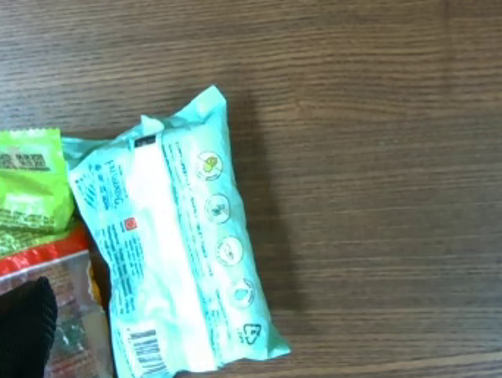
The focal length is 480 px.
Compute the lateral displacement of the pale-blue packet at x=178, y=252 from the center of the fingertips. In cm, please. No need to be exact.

5 cm to the left.

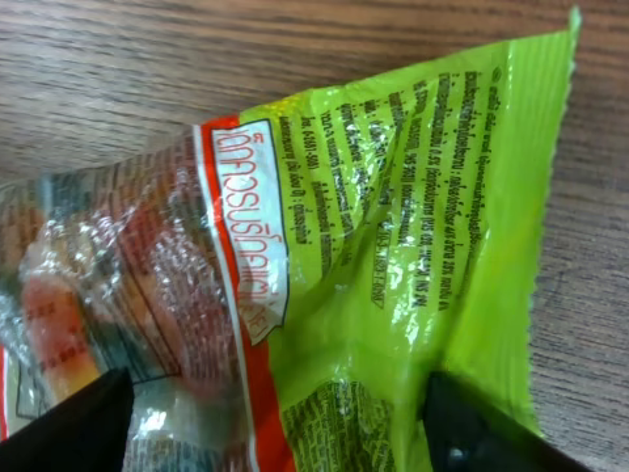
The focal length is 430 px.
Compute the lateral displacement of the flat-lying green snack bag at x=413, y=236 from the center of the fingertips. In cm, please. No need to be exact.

3 cm to the right.

